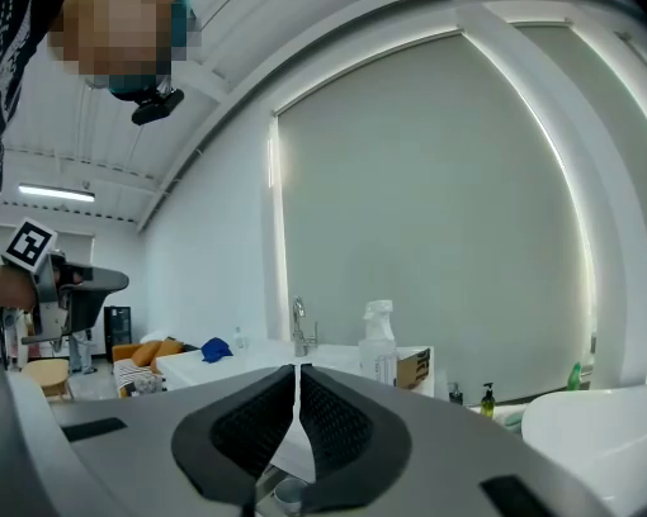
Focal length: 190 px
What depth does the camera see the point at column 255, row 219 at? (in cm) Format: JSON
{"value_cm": 113.0}
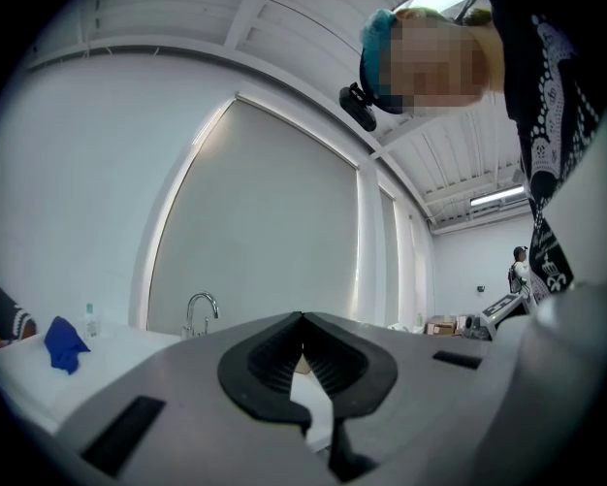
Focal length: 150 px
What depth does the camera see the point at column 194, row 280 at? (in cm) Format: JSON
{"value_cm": 64.2}
